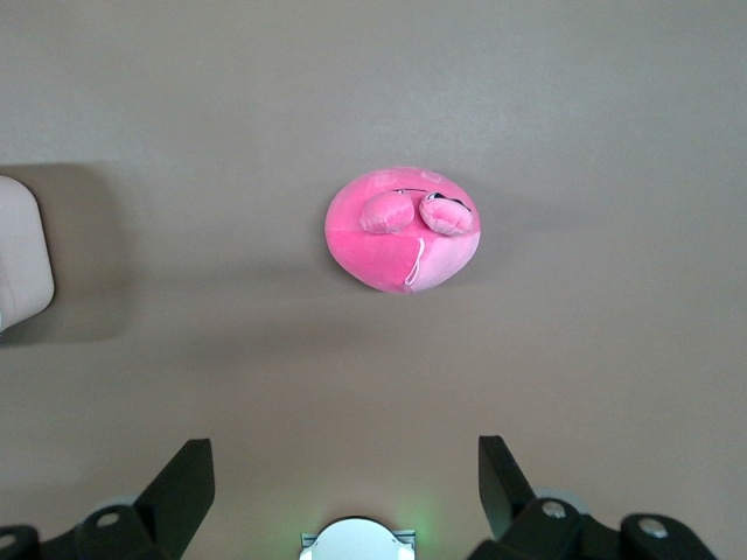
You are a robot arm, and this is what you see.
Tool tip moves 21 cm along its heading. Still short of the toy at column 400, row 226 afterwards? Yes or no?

yes

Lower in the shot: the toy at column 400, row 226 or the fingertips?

the fingertips

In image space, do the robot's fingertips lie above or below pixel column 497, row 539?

above

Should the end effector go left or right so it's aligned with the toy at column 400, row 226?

right

